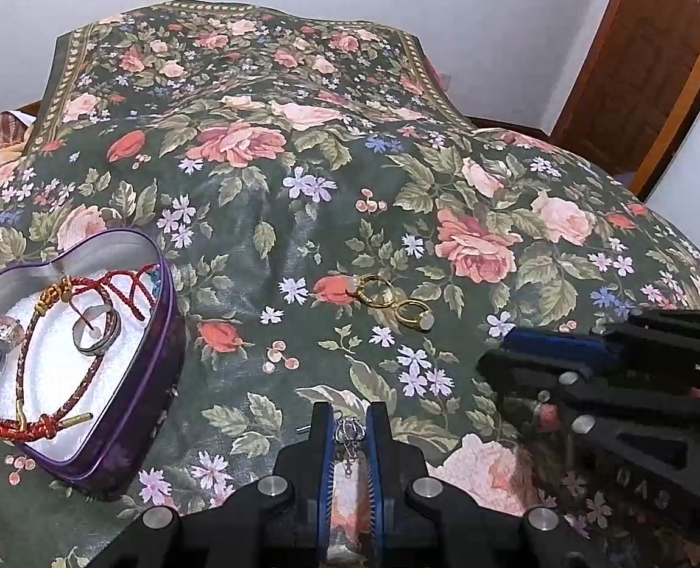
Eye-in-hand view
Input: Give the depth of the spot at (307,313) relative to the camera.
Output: 6.7 in from the camera.
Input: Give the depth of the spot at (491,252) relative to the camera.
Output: 8.5 in from the camera.
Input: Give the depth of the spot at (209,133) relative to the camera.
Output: 8.6 in from the camera.
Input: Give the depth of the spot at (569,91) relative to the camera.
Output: 67.4 in from the camera.
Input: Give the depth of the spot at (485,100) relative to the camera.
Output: 70.5 in from the camera.
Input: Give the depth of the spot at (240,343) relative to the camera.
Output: 5.9 in from the camera.
